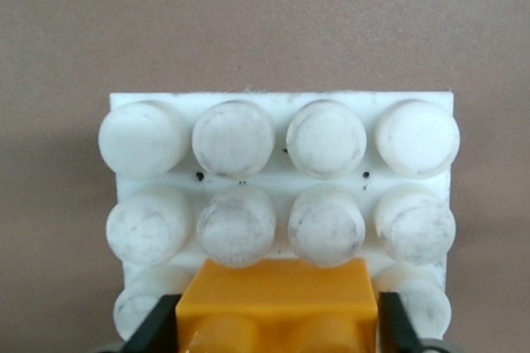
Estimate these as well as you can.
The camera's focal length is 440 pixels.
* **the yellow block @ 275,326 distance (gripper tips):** 3.4 cm.
